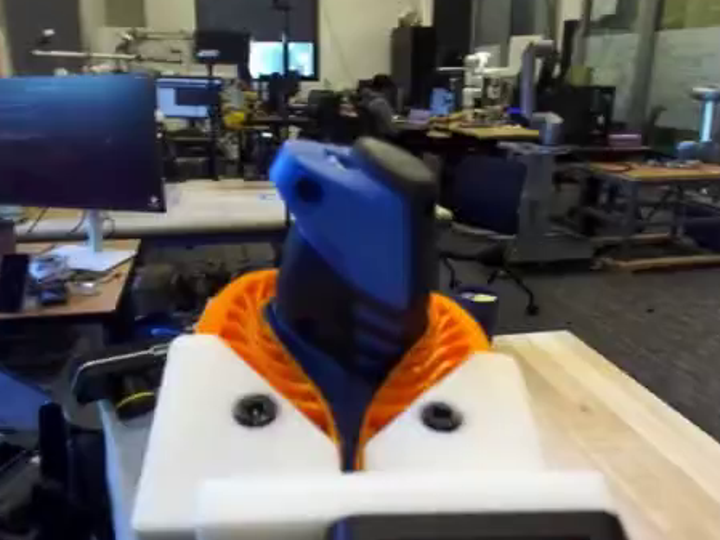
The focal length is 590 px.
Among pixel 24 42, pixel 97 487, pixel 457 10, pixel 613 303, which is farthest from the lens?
pixel 457 10

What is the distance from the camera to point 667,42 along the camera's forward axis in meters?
5.646

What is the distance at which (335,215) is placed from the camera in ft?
0.516

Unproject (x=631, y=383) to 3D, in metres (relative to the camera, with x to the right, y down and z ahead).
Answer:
(0.406, 0.171, 0.900)

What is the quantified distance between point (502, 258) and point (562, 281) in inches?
25.40

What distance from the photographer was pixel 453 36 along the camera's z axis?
250.32 inches

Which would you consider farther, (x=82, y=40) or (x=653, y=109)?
(x=653, y=109)

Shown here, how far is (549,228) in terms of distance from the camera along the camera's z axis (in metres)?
4.643

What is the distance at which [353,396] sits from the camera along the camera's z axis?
0.551ft

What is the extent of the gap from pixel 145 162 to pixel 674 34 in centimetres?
568.2

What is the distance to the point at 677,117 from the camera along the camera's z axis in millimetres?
5650

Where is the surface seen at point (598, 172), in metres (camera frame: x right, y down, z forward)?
(1.725, -0.710, 4.290)

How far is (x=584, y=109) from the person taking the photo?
15.575 ft

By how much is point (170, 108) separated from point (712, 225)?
4369 mm

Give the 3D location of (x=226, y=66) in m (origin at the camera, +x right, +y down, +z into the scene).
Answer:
(-1.215, -1.859, 5.267)

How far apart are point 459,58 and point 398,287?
6322 millimetres

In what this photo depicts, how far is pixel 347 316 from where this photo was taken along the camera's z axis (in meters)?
0.165

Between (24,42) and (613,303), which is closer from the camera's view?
(613,303)

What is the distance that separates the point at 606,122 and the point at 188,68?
3.711 meters

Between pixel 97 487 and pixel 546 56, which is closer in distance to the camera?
pixel 97 487

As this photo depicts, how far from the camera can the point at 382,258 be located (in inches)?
6.25

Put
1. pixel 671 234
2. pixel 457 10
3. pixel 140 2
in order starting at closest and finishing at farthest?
pixel 671 234
pixel 140 2
pixel 457 10

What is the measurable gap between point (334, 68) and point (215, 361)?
6350 mm
